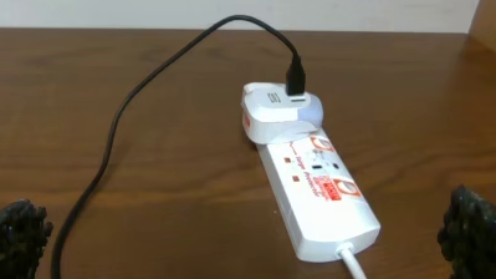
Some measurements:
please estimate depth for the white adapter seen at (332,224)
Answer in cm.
Looking through the camera, the white adapter seen at (332,224) is about 28.6cm away.
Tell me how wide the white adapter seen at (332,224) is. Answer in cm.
The white adapter seen at (332,224) is roughly 6.4cm across.
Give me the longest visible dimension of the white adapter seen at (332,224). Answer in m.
The longest side of the white adapter seen at (332,224) is approximately 0.154m.
